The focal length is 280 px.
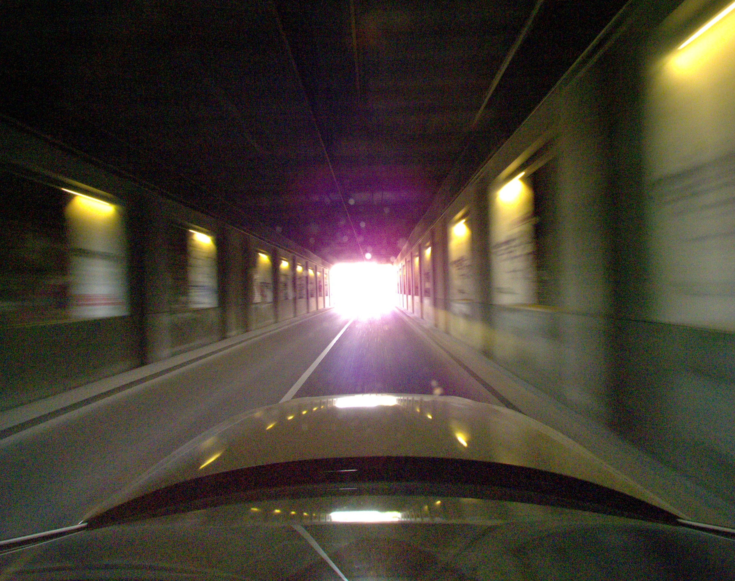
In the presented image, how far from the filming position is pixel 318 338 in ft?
29.3

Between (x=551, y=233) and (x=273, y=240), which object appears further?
(x=273, y=240)

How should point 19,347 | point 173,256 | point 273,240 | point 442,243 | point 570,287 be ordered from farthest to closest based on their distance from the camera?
point 273,240
point 442,243
point 173,256
point 19,347
point 570,287

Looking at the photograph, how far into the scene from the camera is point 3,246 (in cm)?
371

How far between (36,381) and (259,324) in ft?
24.9

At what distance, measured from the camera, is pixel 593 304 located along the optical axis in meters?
3.00

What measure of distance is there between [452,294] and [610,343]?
18.2 ft

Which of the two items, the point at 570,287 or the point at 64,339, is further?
the point at 64,339

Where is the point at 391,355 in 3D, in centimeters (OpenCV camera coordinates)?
(43, 154, 639)

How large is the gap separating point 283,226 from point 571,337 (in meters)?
13.2

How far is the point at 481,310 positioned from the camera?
623cm

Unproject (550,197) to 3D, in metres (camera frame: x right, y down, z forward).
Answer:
(2.25, -1.15, 3.48)

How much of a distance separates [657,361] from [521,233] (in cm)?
345

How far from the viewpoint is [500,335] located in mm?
4957

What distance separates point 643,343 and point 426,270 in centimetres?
1083

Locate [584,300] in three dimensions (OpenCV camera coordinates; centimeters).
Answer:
(245, 13, 318)

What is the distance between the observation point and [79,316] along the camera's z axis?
5017 mm

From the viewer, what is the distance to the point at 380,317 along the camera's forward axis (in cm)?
1644

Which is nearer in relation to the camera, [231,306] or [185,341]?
[185,341]

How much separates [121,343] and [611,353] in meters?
7.74

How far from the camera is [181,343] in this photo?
696 cm

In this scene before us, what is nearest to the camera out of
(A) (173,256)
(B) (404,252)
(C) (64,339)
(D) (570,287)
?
(D) (570,287)

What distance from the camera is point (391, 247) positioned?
780 inches
